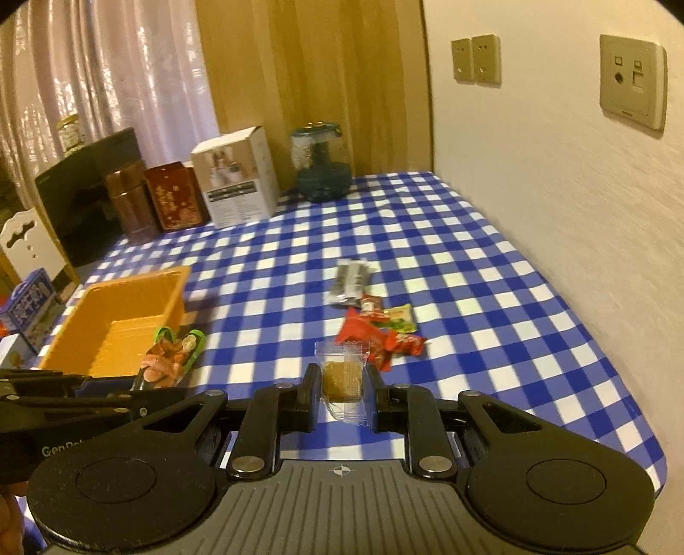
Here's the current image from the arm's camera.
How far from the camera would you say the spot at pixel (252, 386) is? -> 32.3 cm.
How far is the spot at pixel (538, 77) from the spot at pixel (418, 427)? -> 44.4 cm.
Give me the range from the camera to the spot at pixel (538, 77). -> 27.8 cm.
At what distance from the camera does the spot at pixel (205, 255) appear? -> 57.1 cm.
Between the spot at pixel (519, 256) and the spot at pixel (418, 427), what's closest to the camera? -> The spot at pixel (418, 427).
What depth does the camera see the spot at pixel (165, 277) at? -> 41.9 cm.
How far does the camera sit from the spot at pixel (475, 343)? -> 32.6 cm.
